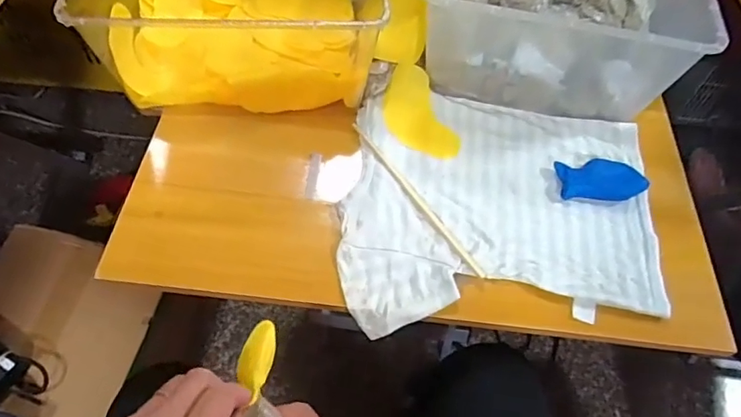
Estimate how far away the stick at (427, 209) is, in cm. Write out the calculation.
Edge pixels: (353, 123), (483, 278)
Physical size ≈ 21.2 cm
Size in pixels = √((483 - 353)² + (278 - 123)²) = 202 px
Focal length ≈ 510 px
Depth = focal length · physical size / size in pixels = 510 · 21.2 / 202 = 53.5 cm
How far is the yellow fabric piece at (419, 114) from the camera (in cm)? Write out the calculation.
Edge pixels: (398, 63), (447, 158)
Physical size ≈ 12.4 cm
Size in pixels = √((447 - 398)² + (158 - 63)²) = 107 px
Depth = focal length · physical size / size in pixels = 510 · 12.4 / 107 = 59.1 cm
